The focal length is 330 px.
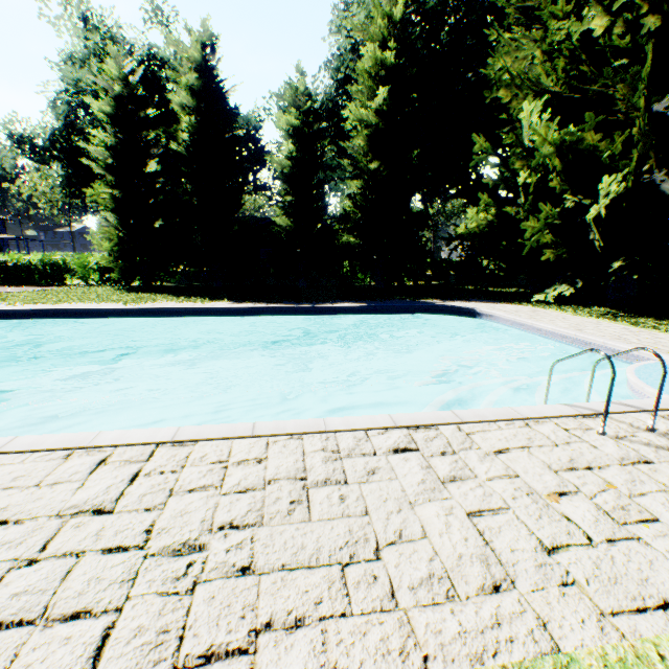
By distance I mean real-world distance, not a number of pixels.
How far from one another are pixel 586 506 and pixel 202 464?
339cm

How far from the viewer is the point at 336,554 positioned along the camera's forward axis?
2.28 m

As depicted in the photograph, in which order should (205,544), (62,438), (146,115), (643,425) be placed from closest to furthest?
(205,544)
(62,438)
(643,425)
(146,115)

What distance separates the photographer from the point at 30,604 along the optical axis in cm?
193

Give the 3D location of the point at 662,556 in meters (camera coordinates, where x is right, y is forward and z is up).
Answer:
(2.24, 2.29, -1.52)

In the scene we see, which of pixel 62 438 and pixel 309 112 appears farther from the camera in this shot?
pixel 309 112

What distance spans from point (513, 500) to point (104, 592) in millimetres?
3001

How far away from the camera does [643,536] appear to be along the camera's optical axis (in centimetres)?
245

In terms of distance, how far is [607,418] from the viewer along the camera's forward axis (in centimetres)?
428

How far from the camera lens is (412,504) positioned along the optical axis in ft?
9.02

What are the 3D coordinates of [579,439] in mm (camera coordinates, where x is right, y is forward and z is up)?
(2765, 3773, -1185)

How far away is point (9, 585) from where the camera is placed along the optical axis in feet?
6.67

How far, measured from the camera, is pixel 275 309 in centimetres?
1344

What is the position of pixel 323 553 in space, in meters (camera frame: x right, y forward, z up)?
(-0.07, 2.28, -1.49)

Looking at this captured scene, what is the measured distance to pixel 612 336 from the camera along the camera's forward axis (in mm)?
8977

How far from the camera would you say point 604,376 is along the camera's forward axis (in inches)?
282

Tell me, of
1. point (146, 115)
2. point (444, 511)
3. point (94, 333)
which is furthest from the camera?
point (146, 115)

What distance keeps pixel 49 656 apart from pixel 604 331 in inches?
477

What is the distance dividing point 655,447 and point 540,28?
2129 centimetres

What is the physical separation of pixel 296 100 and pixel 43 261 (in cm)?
1837

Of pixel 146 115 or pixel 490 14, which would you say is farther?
pixel 490 14

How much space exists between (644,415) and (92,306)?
1604cm

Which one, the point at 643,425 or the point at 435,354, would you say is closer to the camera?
the point at 643,425
